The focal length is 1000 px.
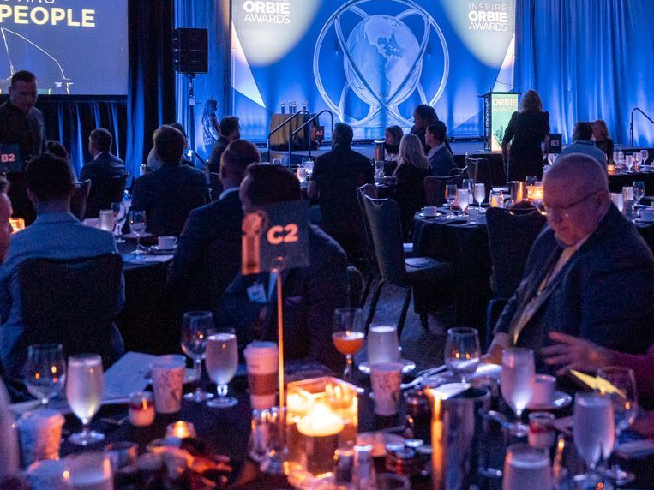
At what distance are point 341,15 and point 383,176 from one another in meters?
6.25

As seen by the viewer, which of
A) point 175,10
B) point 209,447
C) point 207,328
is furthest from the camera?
point 175,10

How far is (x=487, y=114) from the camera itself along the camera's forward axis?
1603 centimetres

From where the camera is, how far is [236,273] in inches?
155

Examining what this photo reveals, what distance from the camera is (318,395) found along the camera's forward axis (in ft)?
7.74

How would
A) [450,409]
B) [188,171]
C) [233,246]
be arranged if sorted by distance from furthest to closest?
[188,171]
[233,246]
[450,409]

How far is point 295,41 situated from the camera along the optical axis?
48.7ft

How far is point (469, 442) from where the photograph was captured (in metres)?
1.87

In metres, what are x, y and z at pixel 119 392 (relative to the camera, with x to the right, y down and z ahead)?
(-0.53, 0.38, 2.69)

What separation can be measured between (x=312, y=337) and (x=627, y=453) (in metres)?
1.46

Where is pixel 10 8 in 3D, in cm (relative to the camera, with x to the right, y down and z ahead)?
(-326, -246, 1050)

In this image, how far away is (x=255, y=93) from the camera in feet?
48.2

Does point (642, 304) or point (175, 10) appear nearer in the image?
point (642, 304)

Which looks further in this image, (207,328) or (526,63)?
(526,63)

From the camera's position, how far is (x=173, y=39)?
1141cm

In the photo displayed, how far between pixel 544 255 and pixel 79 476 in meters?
1.97

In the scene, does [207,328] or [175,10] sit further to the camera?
[175,10]

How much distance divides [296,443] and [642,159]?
39.3 feet

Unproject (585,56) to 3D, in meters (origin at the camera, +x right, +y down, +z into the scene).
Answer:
(4.55, -3.32, 17.12)

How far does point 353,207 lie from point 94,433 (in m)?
5.49

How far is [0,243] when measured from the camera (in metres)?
3.04

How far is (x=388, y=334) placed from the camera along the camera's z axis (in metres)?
2.62

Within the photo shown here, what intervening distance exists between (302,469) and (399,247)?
4.01 meters
